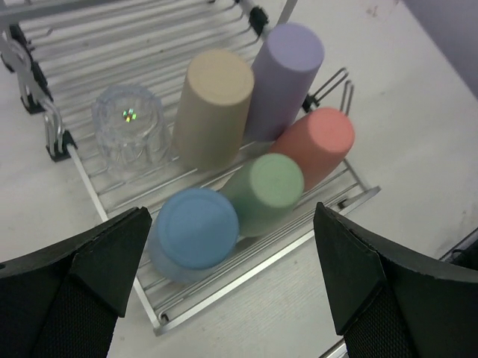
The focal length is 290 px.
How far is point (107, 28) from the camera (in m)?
0.437
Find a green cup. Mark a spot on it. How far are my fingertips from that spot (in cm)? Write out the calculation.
Where the fingertips would meet: at (227, 229), depth ≈ 14.8 cm
Green cup: at (264, 190), depth ≈ 25.6 cm
Forward = object depth − fingertip depth = 25.6 − 14.8 = 10.8 cm
Right of the fingertips ≈ 2.7 cm
Down from the fingertips ≈ -1.6 cm
Distance = √(forward² + right² + down²) = √(10.8² + 2.7² + (-1.6)²) = 11.2 cm
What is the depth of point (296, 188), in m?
0.263
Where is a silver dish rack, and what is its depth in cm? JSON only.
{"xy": [87, 45], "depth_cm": 42.8}
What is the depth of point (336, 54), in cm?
53.0
